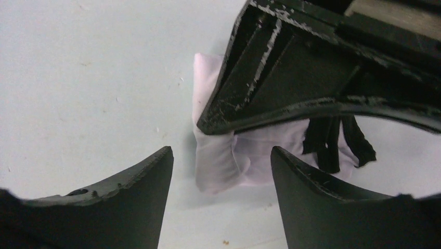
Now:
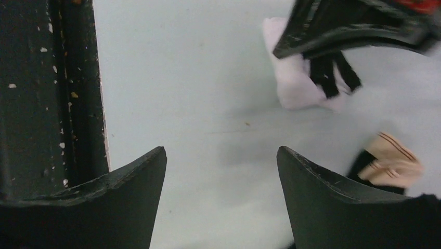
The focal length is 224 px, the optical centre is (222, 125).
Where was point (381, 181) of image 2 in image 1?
out of view
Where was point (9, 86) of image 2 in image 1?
out of view
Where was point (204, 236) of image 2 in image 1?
out of view
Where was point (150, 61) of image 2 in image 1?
[83, 165]
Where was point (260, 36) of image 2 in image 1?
hidden
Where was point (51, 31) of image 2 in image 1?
out of view
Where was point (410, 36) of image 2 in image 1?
moved
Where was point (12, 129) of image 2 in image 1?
out of view
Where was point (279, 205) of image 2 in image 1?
out of view
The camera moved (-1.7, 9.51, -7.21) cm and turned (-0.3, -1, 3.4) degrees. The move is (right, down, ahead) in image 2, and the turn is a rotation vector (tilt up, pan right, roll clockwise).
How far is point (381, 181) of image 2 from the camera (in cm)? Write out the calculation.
In image 1: out of view, so can't triangulate
Depth by eye ≈ 27.4 cm
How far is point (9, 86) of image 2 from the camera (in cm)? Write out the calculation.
In image 1: out of view, so can't triangulate
Depth by eye ≈ 18.2 cm
